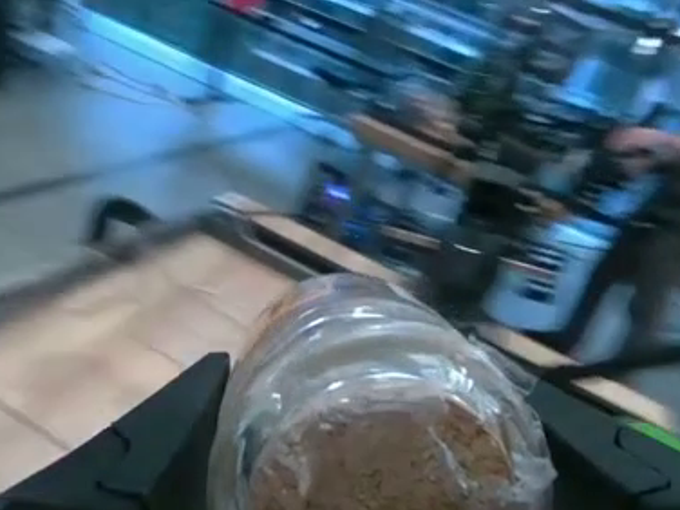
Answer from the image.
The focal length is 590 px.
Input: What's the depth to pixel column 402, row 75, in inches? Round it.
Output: Around 174 in.
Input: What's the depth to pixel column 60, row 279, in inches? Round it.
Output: Around 24 in.
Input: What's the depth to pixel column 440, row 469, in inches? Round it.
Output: Around 3 in.
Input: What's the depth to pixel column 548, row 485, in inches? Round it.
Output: Around 3 in.
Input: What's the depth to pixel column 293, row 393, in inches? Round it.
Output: Around 3 in.
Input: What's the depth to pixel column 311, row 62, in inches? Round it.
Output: Around 181 in.
